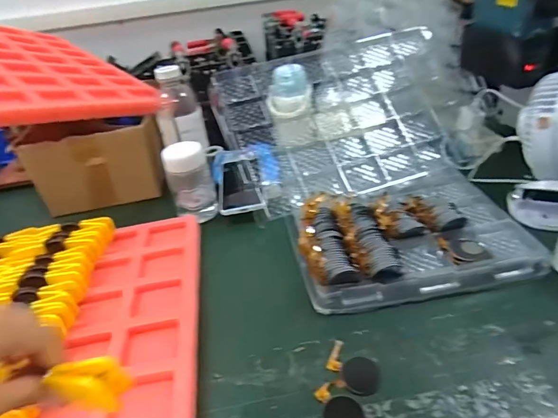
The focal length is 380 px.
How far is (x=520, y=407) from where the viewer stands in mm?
352

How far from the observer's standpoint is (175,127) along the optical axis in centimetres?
67.2

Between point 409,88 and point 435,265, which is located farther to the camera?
point 409,88

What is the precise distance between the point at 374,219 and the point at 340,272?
0.364ft

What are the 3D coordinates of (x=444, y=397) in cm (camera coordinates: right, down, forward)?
(16.1, 18.4, 36.9)

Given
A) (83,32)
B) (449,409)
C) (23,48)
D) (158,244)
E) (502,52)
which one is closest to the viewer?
(449,409)

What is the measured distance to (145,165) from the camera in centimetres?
72.0

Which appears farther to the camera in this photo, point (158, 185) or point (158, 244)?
point (158, 185)

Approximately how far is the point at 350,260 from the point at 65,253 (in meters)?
0.392

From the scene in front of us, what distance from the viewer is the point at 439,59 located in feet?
2.669

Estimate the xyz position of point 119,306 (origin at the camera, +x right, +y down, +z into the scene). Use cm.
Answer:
(-20.3, 12.5, 48.4)

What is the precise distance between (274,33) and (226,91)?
1.252ft

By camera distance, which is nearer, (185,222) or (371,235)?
(371,235)

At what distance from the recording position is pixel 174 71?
2.123ft

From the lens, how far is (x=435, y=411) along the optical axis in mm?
359

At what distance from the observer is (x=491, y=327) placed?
1.419 feet

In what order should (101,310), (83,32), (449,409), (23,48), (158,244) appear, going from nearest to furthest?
(449,409) < (101,310) < (158,244) < (23,48) < (83,32)

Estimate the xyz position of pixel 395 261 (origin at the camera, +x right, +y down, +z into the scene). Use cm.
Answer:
(14.4, 6.5, 46.9)

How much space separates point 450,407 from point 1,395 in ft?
1.189

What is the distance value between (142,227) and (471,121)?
0.635 meters

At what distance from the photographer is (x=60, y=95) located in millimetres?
634

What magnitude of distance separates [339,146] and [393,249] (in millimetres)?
237

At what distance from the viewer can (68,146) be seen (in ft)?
2.224
